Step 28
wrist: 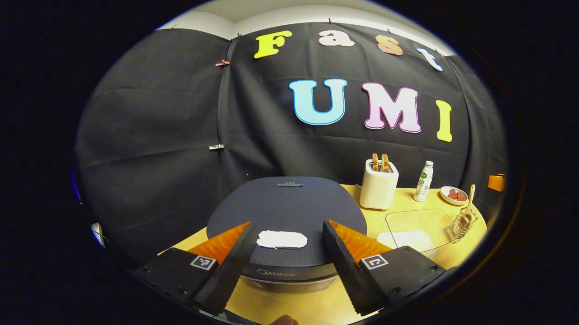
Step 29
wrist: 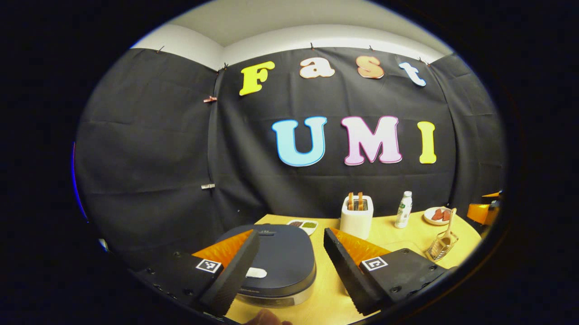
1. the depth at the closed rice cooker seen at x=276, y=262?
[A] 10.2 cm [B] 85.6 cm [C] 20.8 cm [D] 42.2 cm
[C] 20.8 cm
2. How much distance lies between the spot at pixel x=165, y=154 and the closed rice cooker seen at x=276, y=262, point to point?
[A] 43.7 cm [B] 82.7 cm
[B] 82.7 cm
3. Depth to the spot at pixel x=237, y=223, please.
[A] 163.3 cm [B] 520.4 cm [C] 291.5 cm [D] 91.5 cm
[D] 91.5 cm
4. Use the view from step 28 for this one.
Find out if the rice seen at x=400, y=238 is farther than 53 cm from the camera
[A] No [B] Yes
[A] No
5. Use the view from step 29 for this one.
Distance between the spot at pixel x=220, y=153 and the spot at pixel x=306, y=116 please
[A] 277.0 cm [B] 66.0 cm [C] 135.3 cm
[B] 66.0 cm
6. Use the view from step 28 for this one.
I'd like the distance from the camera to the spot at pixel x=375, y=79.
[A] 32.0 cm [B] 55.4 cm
[B] 55.4 cm
